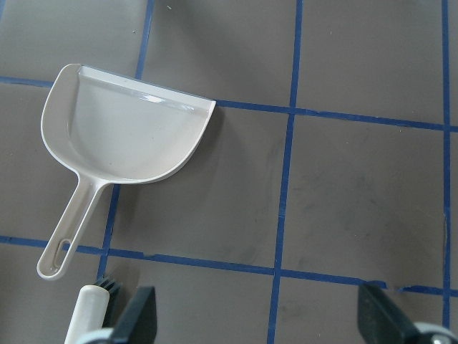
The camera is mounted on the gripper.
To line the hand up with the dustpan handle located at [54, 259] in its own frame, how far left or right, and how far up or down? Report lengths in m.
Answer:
Aligning the claw with the dustpan handle located at [54, 259] in the gripper's frame takes 0.226 meters left and 0.070 meters down.
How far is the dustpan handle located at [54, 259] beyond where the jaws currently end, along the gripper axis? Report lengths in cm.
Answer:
In the pointing direction, the distance still to close between the jaws and the dustpan handle located at [54, 259] is 23.7 centimeters.
